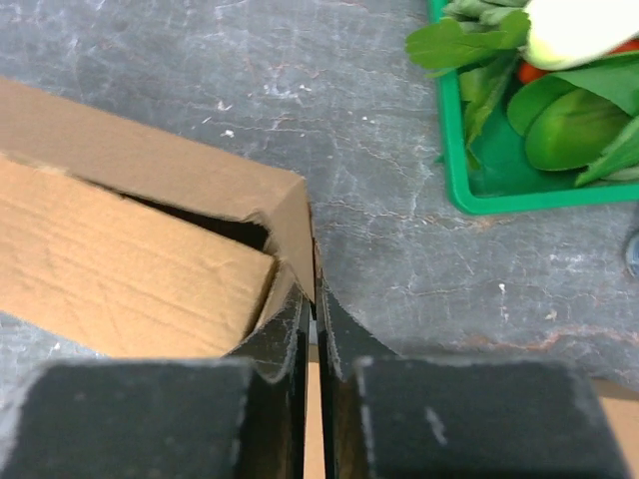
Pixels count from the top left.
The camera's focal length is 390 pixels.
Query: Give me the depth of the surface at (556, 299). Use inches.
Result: 12.9
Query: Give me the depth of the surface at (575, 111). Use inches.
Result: 12.3
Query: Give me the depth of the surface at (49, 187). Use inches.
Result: 5.8
